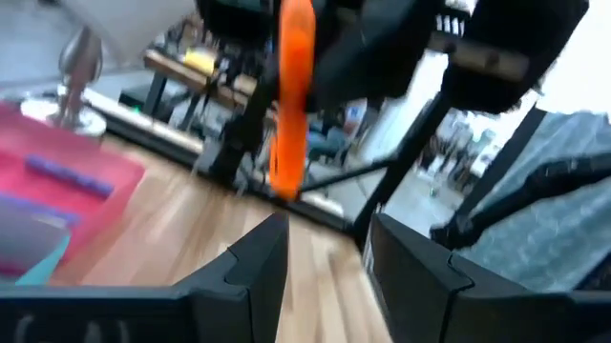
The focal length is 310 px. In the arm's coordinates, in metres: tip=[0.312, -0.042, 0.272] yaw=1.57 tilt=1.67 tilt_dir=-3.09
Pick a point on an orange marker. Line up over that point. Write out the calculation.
Orange marker: pixel (291, 95)
Going straight down, the gripper lands: below the image
Error right in the image ≈ -0.035 m
Error up in the image ≈ 0.010 m
Image right, in the arm's axes = (cos(yaw), sin(yaw)) = (cos(1.57), sin(1.57)) = (0.001, 1.000)
Image up, in the arm's axes = (-sin(yaw), cos(yaw)) = (-1.000, 0.001)
Move = error right × image right + error up × image up = -0.035 × (0.001, 1.000) + 0.010 × (-1.000, 0.001) = (-0.010, -0.035) m
Goal = tip + move = (0.312, -0.042) + (-0.010, -0.035) = (0.302, -0.077) m
Distance to move = √((-0.010)² + (-0.035)²) = 0.036 m
Lined up before moving (within 0.02 m)? 0.036 ≥ 0.02, so no
